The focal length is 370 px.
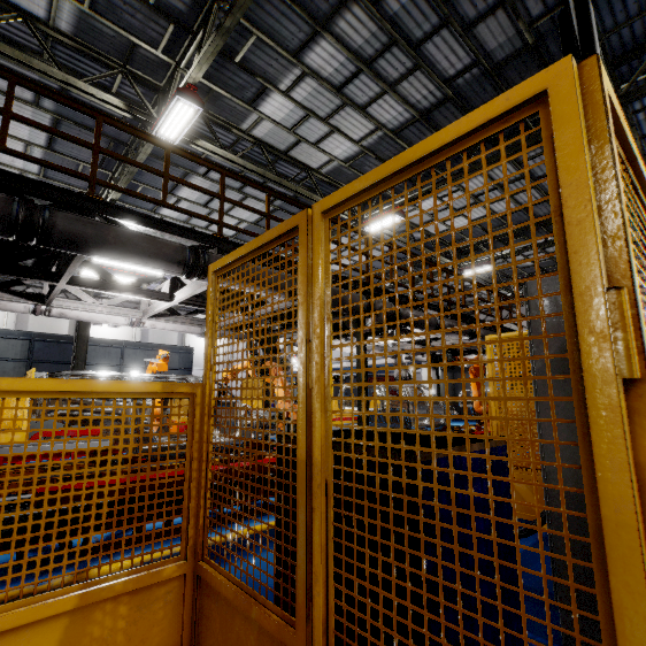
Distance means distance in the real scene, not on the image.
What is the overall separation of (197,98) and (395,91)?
500 cm

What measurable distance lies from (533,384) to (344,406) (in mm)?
9497

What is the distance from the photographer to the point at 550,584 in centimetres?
284

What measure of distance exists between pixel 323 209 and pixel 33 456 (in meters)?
9.42

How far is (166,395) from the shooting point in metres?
2.05

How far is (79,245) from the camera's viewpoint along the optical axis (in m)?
4.51

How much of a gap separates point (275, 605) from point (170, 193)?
15.1 metres

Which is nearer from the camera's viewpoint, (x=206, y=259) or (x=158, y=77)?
(x=206, y=259)

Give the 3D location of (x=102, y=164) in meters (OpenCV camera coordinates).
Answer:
(-7.46, -5.33, 12.36)

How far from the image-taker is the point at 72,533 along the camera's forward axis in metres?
3.44

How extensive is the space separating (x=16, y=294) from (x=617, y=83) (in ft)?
48.2

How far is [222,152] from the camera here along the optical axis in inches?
405

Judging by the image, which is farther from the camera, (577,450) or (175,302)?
(175,302)

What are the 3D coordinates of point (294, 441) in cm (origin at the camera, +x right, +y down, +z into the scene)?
(-14, 56, 171)

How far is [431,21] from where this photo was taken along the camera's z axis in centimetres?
799

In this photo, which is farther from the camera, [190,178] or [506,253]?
[506,253]

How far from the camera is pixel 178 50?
8422mm

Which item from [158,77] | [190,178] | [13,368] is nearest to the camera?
[158,77]

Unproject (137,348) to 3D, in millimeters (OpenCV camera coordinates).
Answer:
(-10417, 1473, 20176)

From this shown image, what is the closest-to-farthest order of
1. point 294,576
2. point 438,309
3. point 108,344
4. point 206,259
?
point 294,576 → point 206,259 → point 438,309 → point 108,344

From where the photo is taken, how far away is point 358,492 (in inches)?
55.0

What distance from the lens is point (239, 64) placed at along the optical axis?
8.75 metres

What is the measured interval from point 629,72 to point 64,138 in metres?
12.3
